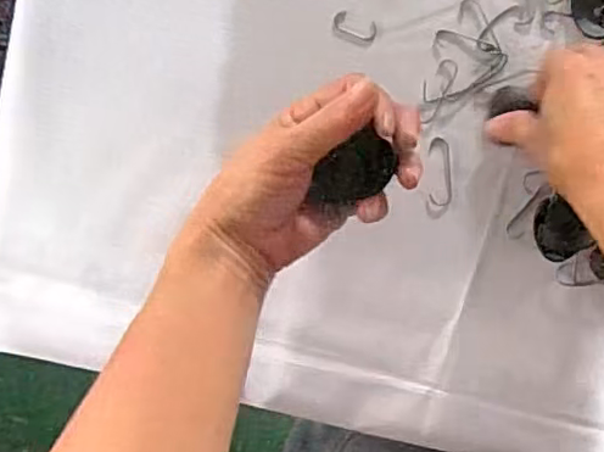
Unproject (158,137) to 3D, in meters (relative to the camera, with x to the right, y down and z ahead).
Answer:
(-0.085, -0.056, 0.466)

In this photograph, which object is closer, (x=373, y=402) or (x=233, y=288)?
(x=233, y=288)

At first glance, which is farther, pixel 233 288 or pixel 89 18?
pixel 89 18

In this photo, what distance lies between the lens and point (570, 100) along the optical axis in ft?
1.12

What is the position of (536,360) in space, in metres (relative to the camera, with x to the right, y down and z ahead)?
(0.152, 0.087, 0.454)

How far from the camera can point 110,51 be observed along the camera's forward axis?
0.46 meters

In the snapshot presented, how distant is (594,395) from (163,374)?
275 mm

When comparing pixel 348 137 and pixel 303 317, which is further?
pixel 303 317

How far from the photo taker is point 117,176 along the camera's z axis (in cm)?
47.5

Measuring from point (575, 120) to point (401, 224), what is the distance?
0.15 metres

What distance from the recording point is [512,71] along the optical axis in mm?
423

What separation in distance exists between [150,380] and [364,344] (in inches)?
7.23

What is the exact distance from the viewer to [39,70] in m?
0.47

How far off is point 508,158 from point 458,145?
0.107ft

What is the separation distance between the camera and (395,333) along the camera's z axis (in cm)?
47.0

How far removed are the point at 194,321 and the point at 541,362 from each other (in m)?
0.23

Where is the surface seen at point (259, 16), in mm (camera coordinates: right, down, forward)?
(-24, -129, 445)

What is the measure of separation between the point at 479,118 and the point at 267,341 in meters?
0.20

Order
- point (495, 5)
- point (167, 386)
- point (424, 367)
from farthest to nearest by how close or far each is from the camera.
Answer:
point (424, 367) > point (495, 5) > point (167, 386)

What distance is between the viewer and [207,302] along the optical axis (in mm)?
345

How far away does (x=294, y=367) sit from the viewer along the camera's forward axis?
479mm

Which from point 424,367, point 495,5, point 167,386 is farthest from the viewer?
point 424,367

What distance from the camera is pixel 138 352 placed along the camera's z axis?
329mm
